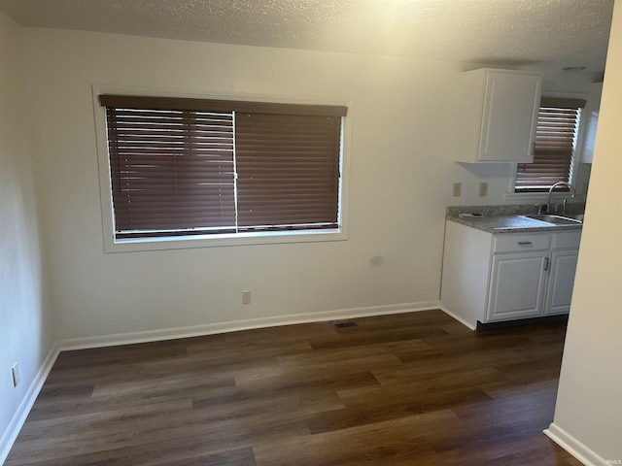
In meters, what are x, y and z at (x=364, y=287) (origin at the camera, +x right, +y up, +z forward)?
(0.48, -0.49, 3.72)

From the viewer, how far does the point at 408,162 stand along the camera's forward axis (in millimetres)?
3580

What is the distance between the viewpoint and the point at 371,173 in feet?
11.5

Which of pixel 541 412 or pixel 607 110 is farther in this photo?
pixel 541 412

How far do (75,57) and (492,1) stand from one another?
2.53 metres

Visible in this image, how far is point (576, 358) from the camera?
6.81 feet

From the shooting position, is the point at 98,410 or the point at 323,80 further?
the point at 323,80

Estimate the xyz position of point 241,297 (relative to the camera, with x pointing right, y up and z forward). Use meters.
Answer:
(-0.56, -0.52, 3.40)

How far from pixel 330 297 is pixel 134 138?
2.00 meters

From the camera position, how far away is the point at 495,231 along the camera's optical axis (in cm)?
325

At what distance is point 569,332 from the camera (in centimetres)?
211

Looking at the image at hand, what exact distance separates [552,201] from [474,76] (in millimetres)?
1604

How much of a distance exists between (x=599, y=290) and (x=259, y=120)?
241 centimetres

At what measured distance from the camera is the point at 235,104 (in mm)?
3068

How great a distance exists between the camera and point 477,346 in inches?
127

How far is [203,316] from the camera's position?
11.0ft

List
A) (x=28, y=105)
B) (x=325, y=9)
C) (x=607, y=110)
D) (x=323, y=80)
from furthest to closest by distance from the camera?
(x=323, y=80)
(x=28, y=105)
(x=325, y=9)
(x=607, y=110)

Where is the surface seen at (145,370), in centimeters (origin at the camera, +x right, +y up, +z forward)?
(-112, -93, 283)

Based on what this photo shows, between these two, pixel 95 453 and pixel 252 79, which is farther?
pixel 252 79

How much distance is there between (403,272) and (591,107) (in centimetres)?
243

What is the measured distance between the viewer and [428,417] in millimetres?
2365

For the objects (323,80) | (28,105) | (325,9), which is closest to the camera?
(325,9)

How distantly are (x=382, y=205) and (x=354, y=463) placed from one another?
2.11 meters
